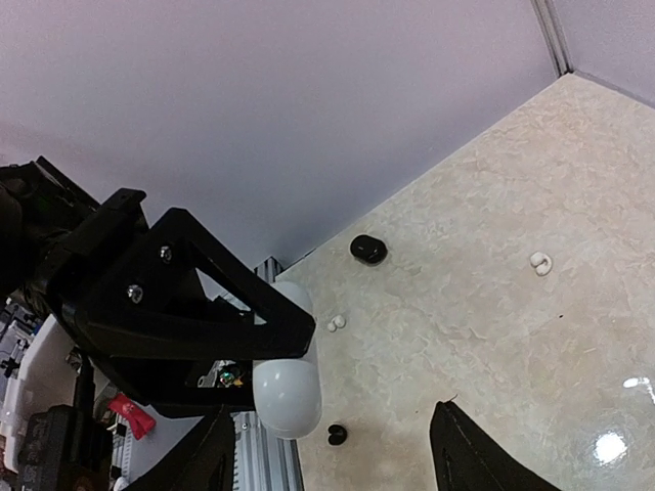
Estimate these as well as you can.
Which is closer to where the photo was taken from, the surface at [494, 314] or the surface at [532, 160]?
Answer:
the surface at [494, 314]
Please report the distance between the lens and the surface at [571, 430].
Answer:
0.232 m
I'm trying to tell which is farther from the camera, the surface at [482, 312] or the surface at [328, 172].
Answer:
the surface at [328, 172]
